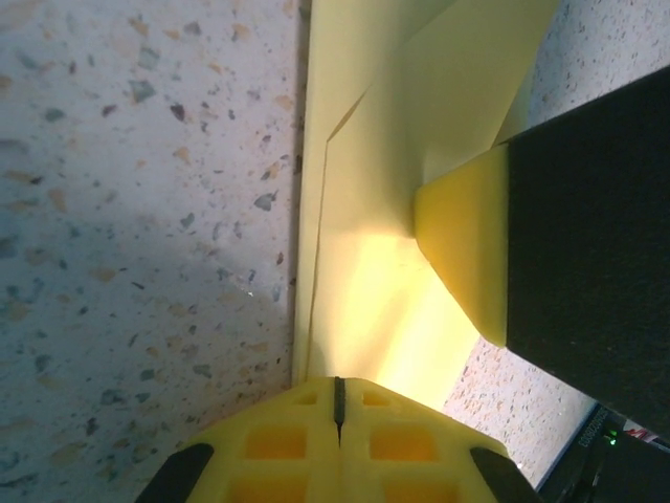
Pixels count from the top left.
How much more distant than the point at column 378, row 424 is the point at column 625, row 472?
The gap is 0.217 m.
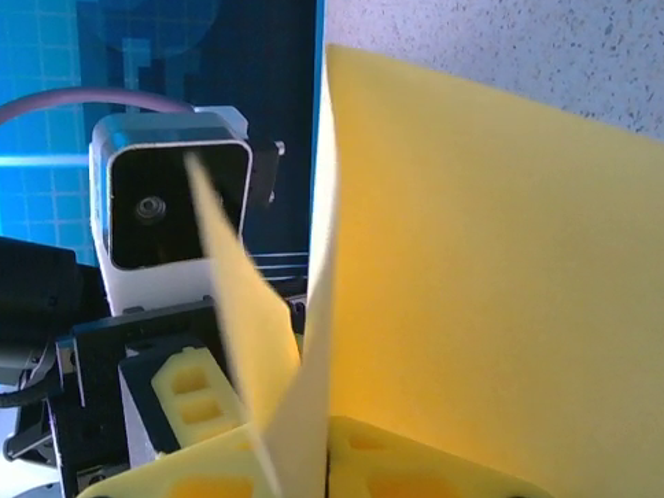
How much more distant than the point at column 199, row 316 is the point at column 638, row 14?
The gap is 0.064 m.
